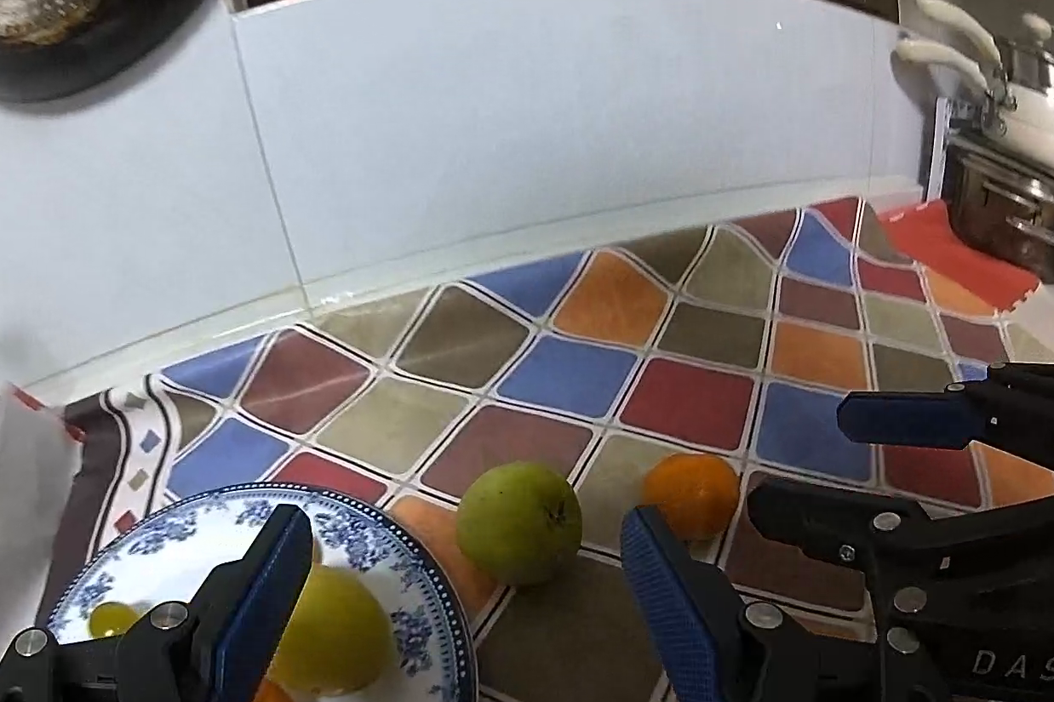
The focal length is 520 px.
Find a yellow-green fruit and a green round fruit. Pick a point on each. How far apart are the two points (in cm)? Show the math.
Yellow-green fruit: pixel (344, 631), depth ≈ 15.5 cm
Green round fruit: pixel (518, 533), depth ≈ 18.1 cm
Difference across the image ≈ 6.5 cm
Depth difference = 18.1 - 15.5 = 2.6 cm
Total distance = sqrt(difference across the image^2 + depth difference^2) = sqrt(6.5^2 + 2.6^2) = 7.0 cm
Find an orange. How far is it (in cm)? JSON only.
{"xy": [693, 495], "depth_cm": 18.7}
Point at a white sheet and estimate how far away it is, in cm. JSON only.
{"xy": [25, 478], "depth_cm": 23.7}
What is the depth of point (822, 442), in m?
0.231
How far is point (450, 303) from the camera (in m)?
0.337
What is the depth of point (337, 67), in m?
0.269
